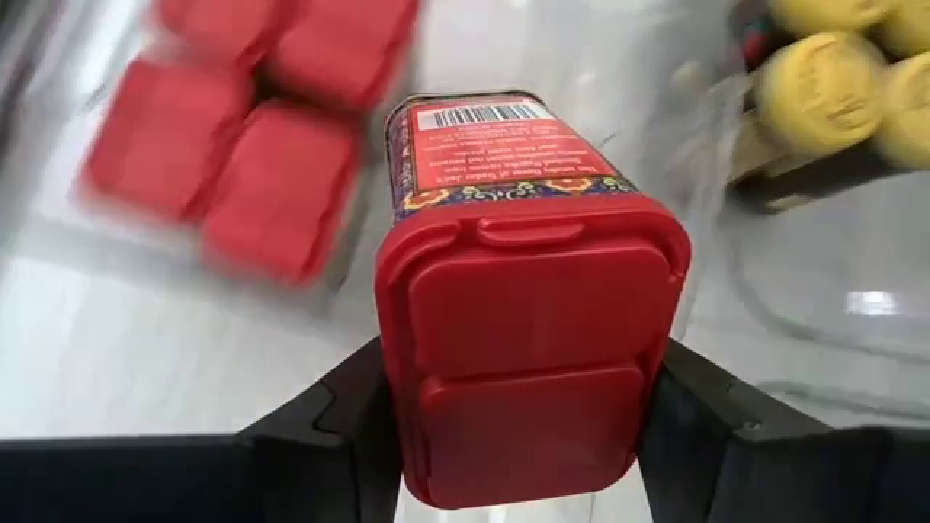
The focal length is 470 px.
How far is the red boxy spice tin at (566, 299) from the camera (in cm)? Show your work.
Actual span ≈ 4.6 cm
Edges: (375, 299), (677, 299)
Span in pixels = 677 - 375 = 302 px
Depth = focal length * actual span / span in pixels = 470 * 4.6 / 302 = 7.2 cm
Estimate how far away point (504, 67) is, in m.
0.30
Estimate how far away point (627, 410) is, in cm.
8.3
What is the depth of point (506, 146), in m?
0.09
